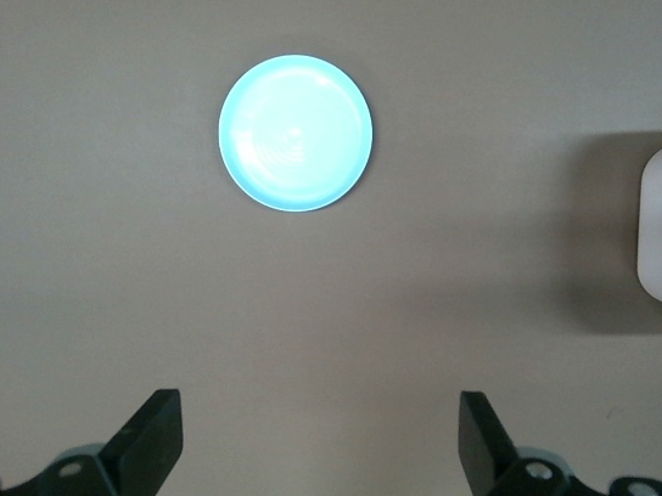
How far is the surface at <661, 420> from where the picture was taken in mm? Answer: Roughly 612 millimeters from the viewpoint.
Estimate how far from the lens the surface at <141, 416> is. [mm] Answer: Roughly 134 millimeters.
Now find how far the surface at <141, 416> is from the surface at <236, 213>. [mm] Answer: Looks like 482 millimeters.
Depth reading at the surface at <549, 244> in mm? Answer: Around 588 millimeters.
